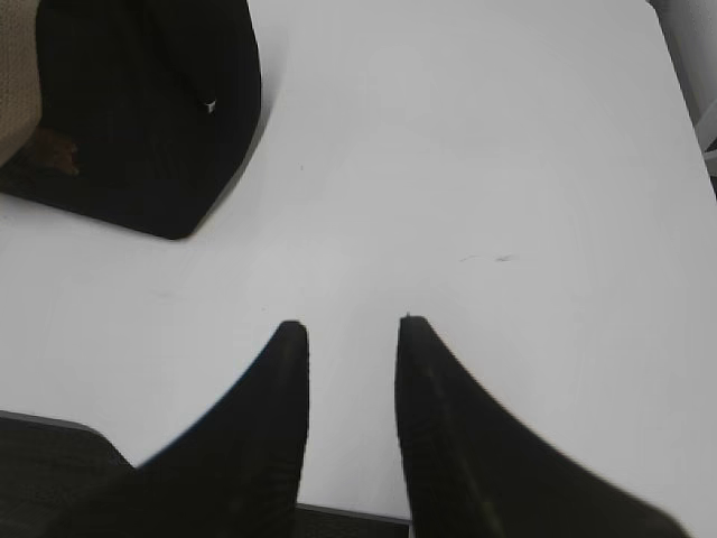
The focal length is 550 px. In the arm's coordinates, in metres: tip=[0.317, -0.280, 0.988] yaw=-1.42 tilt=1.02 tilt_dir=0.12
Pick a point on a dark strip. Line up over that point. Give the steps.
Dark strip: pixel (348, 519)
Going straight down, the gripper lands at: (328, 523)
Gap right in the picture ~ 0.011 m
Gap up in the picture ~ 0.002 m
Picture right, in the arm's axes = (cos(yaw), sin(yaw)) = (cos(-1.42), sin(-1.42)) = (0.150, -0.989)
Picture up, in the arm's axes = (-sin(yaw), cos(yaw)) = (0.989, 0.150)
Move = gap right * picture right + gap up * picture up = 0.011 * (0.150, -0.989) + 0.002 * (0.989, 0.150) = (0.004, -0.011) m
New position = tip + move = (0.317, -0.280) + (0.004, -0.011) = (0.321, -0.291) m
Length of the move = sqrt(0.004**2 + (-0.011)**2) = 0.012 m
Lined up before moving (within 0.02 m)? 0.012 < 0.02, so yes
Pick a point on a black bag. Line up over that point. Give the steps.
Black bag: pixel (147, 112)
Going straight down, the gripper lands at: (328, 523)
Gap right in the picture ~ -0.115 m
Gap up in the picture ~ 0.212 m
Picture right, in the arm's axes = (cos(yaw), sin(yaw)) = (cos(-1.42), sin(-1.42)) = (0.150, -0.989)
Picture up, in the arm's axes = (-sin(yaw), cos(yaw)) = (0.989, 0.150)
Move = gap right * picture right + gap up * picture up = -0.115 * (0.150, -0.989) + 0.212 * (0.989, 0.150) = (0.192, 0.146) m
New position = tip + move = (0.317, -0.280) + (0.192, 0.146) = (0.509, -0.134) m
Length of the move = sqrt(0.192**2 + 0.146**2) = 0.241 m
Lined up before moving (within 0.02 m)? 0.241 >= 0.02, so no
